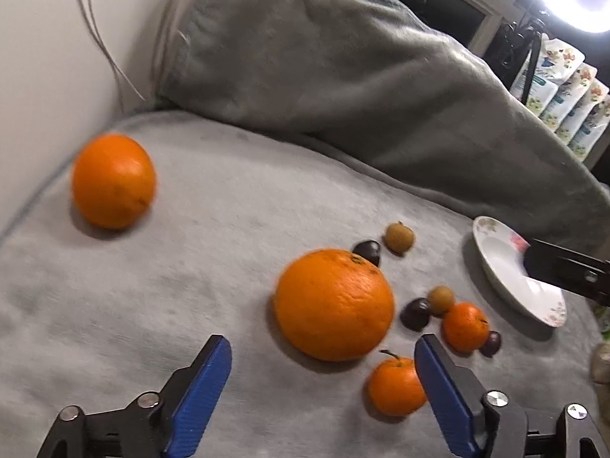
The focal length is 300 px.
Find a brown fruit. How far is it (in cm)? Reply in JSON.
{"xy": [399, 239], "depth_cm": 27.1}
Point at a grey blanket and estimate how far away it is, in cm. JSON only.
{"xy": [323, 67], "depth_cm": 28.5}
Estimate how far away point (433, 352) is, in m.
0.10
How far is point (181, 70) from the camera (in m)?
0.25
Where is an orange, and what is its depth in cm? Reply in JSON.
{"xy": [334, 303], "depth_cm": 14.9}
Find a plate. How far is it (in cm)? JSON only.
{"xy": [500, 246], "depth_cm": 36.9}
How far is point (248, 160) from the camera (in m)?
0.29
